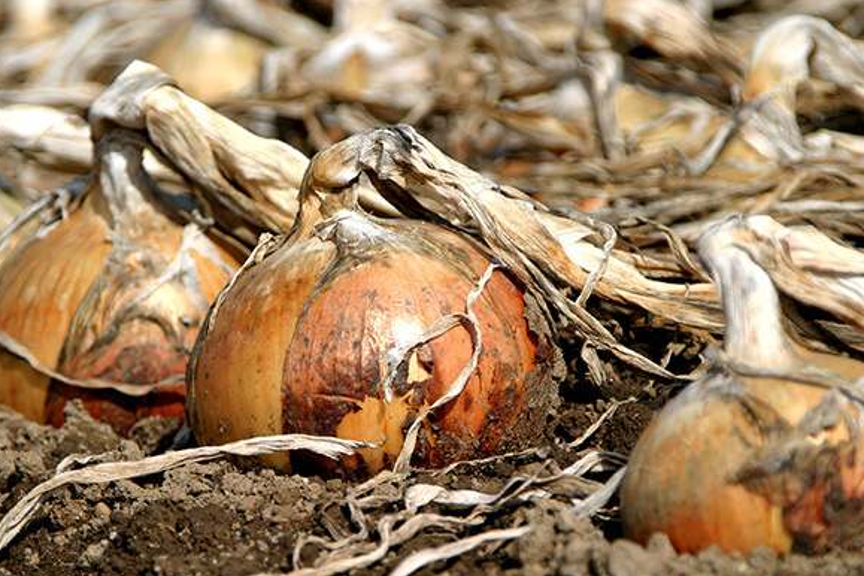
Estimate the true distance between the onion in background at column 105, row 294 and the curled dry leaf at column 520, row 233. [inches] 4.9 inches
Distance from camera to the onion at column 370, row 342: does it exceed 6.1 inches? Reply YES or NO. YES
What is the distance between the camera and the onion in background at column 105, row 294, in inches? 17.0 inches
